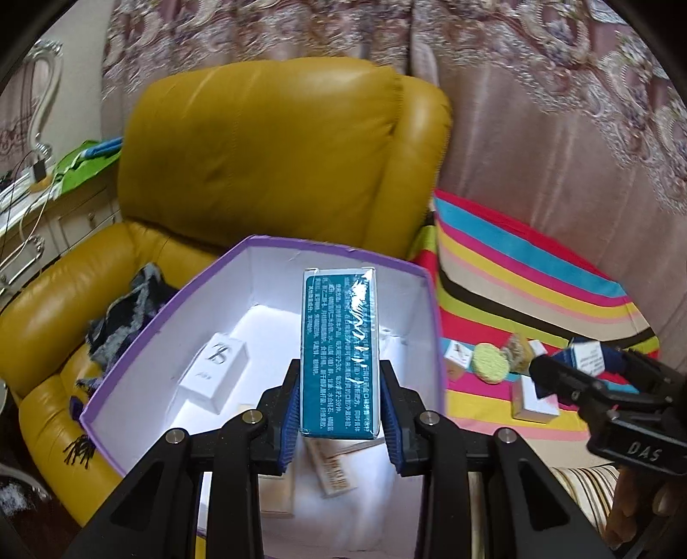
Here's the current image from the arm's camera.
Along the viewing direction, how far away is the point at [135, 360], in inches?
The camera is 6.7in from the point at [135, 360].
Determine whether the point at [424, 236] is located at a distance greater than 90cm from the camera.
No.
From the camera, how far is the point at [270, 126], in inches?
Looks like 12.7in.
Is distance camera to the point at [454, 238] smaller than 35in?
Yes.
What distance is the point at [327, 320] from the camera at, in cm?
10.0cm, roughly.
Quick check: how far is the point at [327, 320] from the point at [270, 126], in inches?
They're about 14.0in apart.
